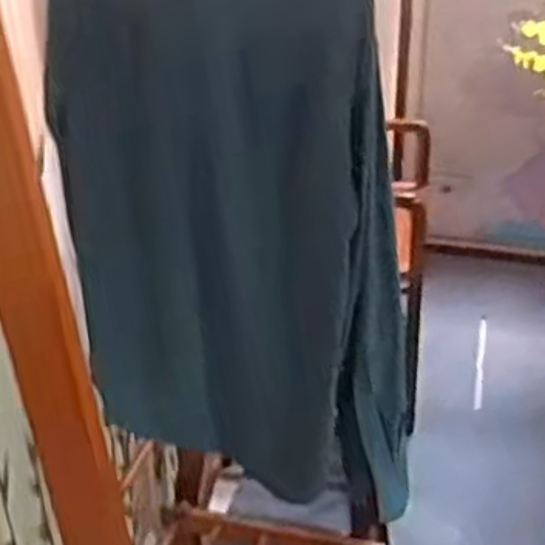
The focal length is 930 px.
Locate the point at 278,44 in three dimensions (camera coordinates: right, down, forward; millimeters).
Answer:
(7, -243, 975)

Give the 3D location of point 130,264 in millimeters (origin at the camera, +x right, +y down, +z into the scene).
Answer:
(-185, -10, 1205)

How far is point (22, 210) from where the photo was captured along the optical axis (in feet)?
1.844

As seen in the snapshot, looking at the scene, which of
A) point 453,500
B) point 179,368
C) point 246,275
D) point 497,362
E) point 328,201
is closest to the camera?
point 328,201

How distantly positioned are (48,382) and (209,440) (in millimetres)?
693

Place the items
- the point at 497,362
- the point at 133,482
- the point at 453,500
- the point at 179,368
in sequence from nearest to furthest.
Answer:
1. the point at 179,368
2. the point at 133,482
3. the point at 453,500
4. the point at 497,362

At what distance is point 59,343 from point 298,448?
62.4 centimetres

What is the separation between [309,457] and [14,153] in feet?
2.350

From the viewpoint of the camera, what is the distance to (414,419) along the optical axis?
238.1 centimetres

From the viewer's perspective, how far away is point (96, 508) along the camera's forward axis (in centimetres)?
65.2

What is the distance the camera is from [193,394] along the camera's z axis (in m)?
1.269

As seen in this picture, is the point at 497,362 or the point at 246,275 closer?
the point at 246,275

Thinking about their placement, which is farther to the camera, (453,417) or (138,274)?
(453,417)

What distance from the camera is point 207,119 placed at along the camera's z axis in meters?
1.065

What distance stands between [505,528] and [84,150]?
1526 mm

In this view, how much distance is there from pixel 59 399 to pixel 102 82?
579 mm

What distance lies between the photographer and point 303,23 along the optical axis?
3.095 ft

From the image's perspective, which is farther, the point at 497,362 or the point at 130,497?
the point at 497,362

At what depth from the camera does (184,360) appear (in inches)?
49.03

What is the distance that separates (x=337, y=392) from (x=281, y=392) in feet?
0.287

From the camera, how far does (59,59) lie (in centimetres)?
111.2

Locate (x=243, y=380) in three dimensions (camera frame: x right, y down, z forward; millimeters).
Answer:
(-38, 137, 1195)

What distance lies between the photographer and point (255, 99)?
102.1cm
